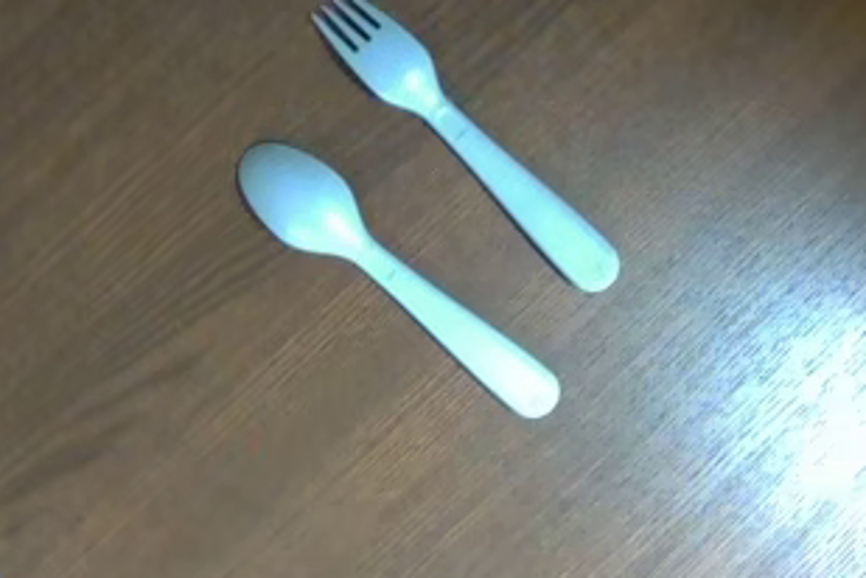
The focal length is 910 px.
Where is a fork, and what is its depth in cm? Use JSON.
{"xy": [374, 46], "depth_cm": 35.1}
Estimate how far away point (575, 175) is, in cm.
37.4
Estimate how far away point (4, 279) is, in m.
0.352
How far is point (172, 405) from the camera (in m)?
0.364
